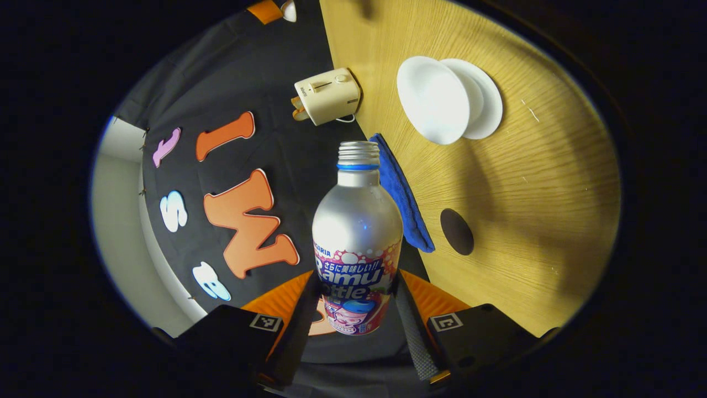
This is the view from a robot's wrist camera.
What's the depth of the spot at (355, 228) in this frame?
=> 0.091 m
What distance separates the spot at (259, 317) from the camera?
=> 0.061 m
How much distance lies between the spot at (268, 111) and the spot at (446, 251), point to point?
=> 0.751 m
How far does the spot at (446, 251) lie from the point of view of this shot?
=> 0.352 m
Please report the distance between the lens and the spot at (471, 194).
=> 0.192 m
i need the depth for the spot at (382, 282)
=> 0.103 m
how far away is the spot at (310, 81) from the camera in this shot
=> 0.351 m
